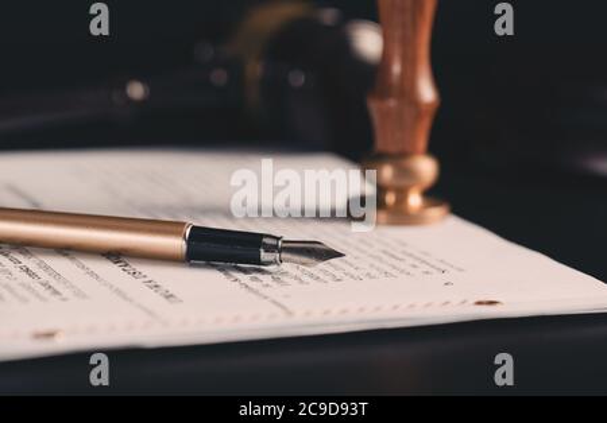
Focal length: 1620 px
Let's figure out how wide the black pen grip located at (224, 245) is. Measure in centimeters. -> 0.8 centimeters.
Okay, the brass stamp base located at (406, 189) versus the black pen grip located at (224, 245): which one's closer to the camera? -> The black pen grip.
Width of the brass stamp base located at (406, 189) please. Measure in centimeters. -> 2.5 centimeters.
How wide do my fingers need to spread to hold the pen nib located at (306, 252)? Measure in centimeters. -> 0.6 centimeters.
